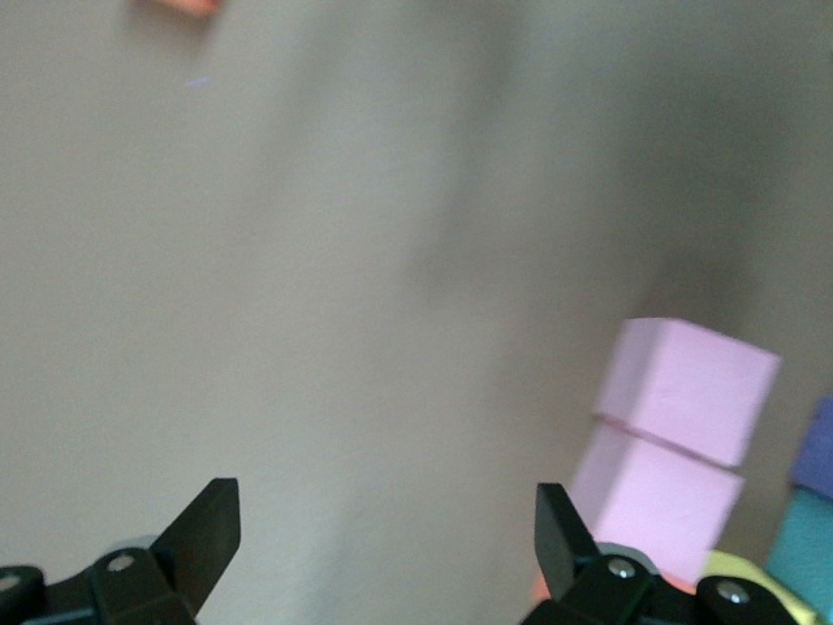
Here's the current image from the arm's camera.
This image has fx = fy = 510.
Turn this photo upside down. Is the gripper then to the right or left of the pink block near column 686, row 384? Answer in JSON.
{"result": "right"}
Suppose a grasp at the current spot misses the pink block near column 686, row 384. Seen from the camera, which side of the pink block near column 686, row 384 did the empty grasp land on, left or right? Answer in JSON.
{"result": "left"}
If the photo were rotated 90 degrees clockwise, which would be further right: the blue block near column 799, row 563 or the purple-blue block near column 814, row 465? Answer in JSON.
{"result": "the purple-blue block"}
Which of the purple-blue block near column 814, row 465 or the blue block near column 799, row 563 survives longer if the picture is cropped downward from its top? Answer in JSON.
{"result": "the blue block"}
